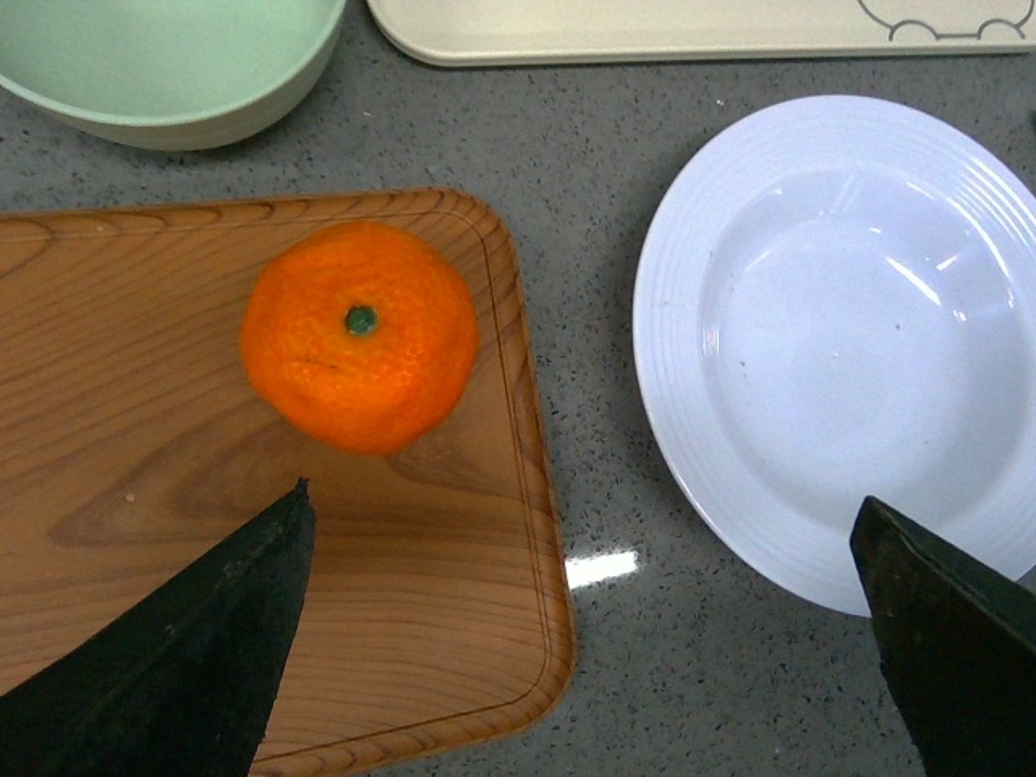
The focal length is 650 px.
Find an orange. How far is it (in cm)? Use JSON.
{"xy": [361, 324], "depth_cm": 17.9}
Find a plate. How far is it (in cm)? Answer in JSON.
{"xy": [836, 331], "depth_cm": 29.0}
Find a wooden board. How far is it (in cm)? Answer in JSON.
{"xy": [141, 449], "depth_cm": 22.8}
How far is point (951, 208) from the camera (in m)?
0.292
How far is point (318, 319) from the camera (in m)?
0.178
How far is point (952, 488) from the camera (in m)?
0.279
